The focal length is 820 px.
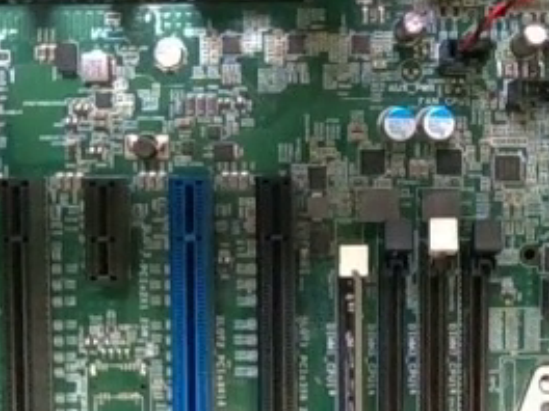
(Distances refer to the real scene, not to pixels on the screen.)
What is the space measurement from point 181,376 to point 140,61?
0.078 meters

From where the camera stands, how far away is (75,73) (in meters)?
0.205

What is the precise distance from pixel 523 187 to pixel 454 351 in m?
0.045

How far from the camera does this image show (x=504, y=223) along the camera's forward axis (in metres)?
0.203

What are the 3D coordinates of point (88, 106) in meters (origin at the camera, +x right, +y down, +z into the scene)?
(-0.046, -0.025, 0.205)

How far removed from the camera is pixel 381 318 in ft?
0.664

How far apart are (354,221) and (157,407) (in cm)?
6.9

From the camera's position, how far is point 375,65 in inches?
7.93

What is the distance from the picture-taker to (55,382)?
0.209m

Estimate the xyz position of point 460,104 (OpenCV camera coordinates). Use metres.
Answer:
(0.046, -0.025, 0.201)

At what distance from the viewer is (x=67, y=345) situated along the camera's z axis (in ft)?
0.684

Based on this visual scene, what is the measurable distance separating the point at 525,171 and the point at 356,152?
1.67 inches

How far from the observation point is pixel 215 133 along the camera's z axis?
0.670 ft

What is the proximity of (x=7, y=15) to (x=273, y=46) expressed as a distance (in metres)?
0.066

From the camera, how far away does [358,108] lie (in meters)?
0.203

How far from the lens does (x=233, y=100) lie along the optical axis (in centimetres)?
20.4

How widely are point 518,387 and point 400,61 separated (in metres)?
0.087

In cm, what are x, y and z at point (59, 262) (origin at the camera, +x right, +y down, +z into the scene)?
(-5.4, 1.4, 20.8)
